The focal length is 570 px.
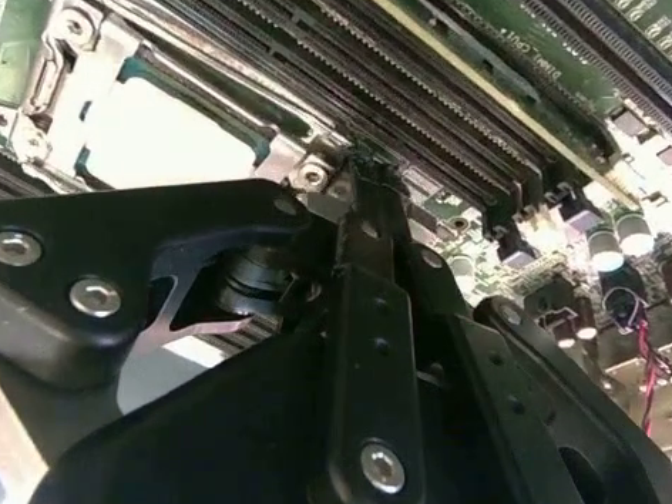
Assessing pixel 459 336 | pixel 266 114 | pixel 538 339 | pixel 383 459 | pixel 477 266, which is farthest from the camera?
pixel 477 266

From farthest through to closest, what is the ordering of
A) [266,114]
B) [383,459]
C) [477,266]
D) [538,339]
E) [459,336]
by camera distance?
[477,266] → [266,114] → [538,339] → [459,336] → [383,459]

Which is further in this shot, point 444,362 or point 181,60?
point 181,60

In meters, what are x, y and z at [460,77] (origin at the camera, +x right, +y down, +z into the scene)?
(0.028, -0.040, 0.127)

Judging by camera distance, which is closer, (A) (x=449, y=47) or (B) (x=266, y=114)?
(A) (x=449, y=47)

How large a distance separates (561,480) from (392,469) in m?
0.025

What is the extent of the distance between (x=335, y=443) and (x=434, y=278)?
0.195ft

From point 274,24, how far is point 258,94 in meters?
0.020

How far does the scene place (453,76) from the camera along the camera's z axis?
5.03 inches

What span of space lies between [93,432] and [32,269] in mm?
22

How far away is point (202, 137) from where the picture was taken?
0.482ft

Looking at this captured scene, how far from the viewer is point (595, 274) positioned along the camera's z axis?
172 mm

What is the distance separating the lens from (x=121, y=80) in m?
0.138

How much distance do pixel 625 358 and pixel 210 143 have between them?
0.461 feet

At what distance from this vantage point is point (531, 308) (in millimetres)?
181

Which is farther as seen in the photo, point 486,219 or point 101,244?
point 486,219

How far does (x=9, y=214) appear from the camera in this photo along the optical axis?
74mm

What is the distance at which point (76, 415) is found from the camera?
0.220 feet

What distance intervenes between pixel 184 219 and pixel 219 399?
3.4 centimetres

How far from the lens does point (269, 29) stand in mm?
127

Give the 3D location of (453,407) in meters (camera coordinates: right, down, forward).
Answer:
(0.018, 0.024, 0.088)

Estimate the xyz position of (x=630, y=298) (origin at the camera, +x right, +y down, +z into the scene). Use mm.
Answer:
(83, 13, 160)

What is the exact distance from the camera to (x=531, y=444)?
3.04 inches
